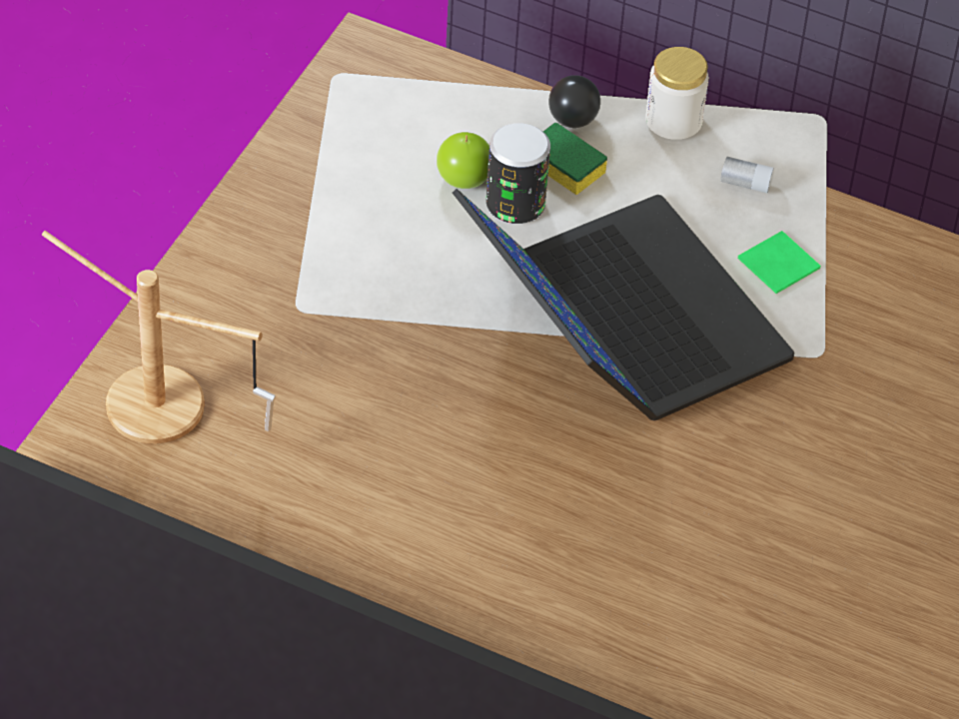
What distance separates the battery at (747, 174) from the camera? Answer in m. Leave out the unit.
3.78
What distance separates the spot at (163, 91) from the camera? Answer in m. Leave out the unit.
4.86
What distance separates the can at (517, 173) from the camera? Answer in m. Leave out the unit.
3.67
